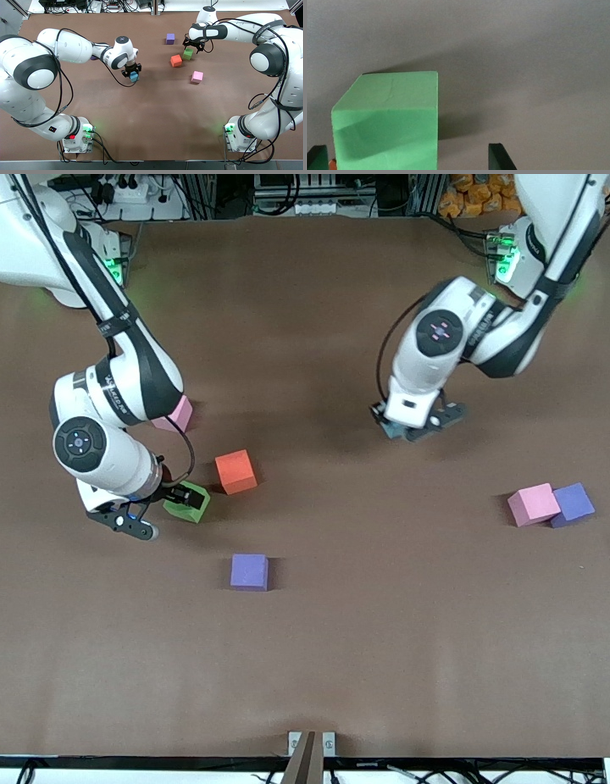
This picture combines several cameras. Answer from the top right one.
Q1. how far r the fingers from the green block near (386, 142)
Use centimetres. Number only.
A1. 2.6

